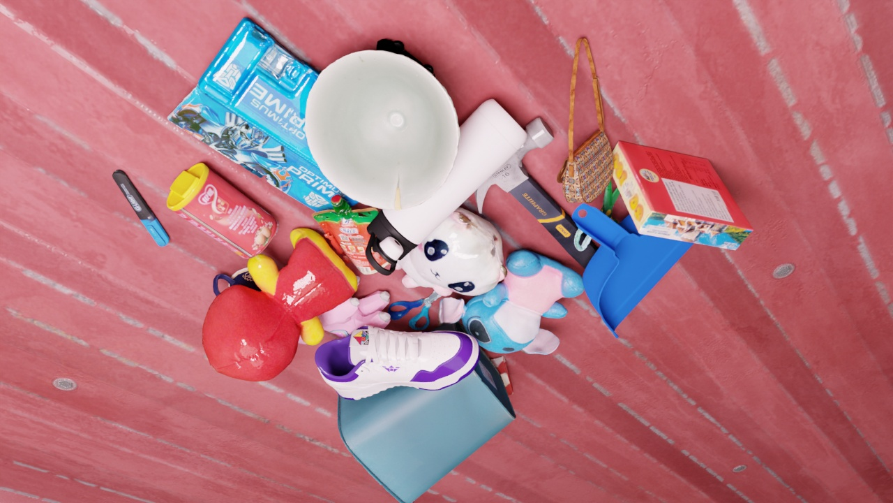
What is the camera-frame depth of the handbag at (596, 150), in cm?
76.6
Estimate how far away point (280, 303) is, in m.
0.783
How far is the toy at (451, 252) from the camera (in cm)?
88.2
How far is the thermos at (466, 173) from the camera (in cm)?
76.0
